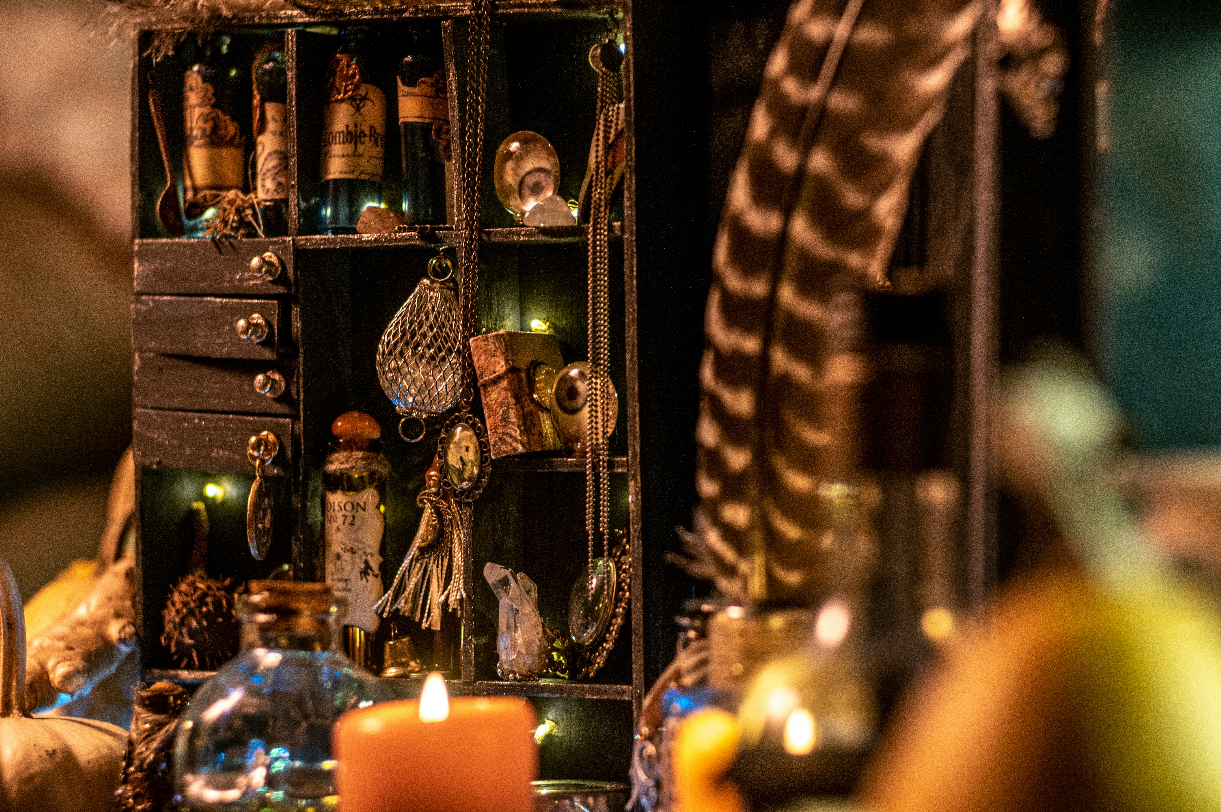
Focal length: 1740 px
Tell me how far into the scene the teal glass bottle at pixel (211, 132) sits, measured from the camera.
Maybe 84.7cm.
Not the pixel distance, the real one: how far is the metal wire birdcage ornament at pixel (424, 349) from the tasseled pendant at pixel (432, 558)?
Around 10.0cm, point to point.
Find the distance between the metal wire birdcage ornament at pixel (424, 349) and the camera.
Around 82.2cm.
